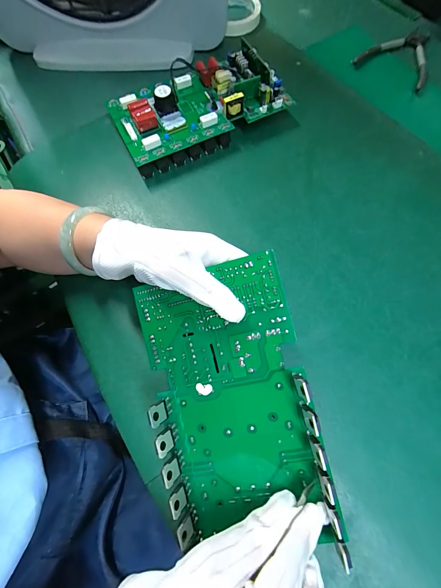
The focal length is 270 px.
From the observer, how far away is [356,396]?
27.4cm

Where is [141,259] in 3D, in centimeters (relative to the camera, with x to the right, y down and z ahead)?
(-6.2, -2.7, 21.8)

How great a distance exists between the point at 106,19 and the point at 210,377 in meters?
0.538

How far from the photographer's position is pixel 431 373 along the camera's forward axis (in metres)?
0.277

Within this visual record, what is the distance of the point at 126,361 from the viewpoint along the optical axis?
0.291m

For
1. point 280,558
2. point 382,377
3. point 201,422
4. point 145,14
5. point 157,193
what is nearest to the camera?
point 280,558

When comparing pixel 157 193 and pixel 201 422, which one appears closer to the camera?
pixel 201 422

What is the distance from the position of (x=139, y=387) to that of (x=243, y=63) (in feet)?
1.436

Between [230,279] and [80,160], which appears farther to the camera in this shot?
[80,160]

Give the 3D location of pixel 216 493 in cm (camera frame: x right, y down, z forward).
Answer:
(-0.4, 16.7, 22.9)

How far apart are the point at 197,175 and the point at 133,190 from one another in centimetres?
8.8

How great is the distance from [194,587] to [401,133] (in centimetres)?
54.9

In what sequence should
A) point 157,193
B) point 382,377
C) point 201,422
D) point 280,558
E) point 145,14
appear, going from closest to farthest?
1. point 280,558
2. point 201,422
3. point 382,377
4. point 157,193
5. point 145,14

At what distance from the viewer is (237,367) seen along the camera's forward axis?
0.226m

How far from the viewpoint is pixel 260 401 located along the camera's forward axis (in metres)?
0.223

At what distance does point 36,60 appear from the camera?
436 mm

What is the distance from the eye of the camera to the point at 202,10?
0.402m

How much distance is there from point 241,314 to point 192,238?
7.4 centimetres

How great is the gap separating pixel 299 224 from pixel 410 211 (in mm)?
146

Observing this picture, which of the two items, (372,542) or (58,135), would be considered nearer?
(372,542)

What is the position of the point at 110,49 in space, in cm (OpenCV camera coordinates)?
(-17.2, -38.1, 42.8)

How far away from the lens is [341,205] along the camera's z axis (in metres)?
0.357

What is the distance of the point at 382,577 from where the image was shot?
227 mm
